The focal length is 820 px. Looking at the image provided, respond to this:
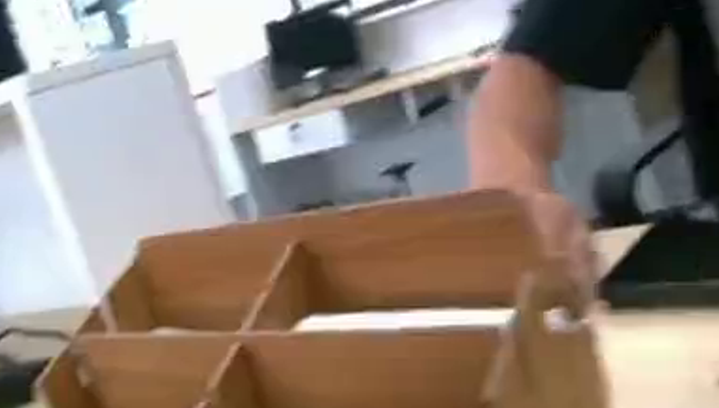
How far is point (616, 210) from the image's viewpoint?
97.8 centimetres

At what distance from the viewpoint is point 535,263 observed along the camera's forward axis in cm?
28.2

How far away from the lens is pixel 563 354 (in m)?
0.27

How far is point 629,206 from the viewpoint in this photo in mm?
966

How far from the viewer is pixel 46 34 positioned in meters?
0.70
